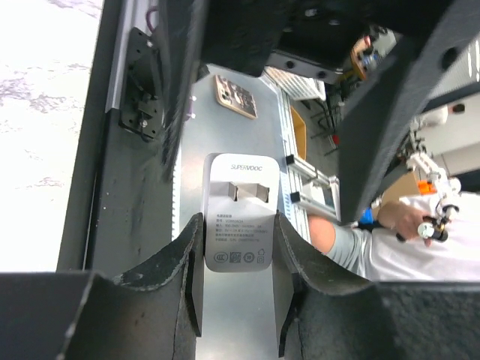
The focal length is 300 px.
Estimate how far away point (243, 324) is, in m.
0.51
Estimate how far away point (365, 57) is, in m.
3.41
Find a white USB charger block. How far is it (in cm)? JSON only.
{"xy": [241, 183], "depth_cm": 13.1}
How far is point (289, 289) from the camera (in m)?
0.09
